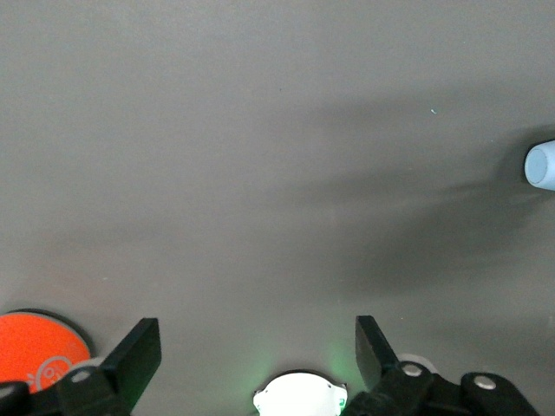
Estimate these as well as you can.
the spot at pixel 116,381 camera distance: 11.5 cm.
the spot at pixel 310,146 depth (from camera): 44.1 cm.
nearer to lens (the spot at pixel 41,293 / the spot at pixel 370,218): The spot at pixel 370,218.
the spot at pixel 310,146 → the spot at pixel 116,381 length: 36.9 cm.
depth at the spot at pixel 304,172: 45.8 cm.
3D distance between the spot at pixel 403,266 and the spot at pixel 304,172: 22.3 cm.
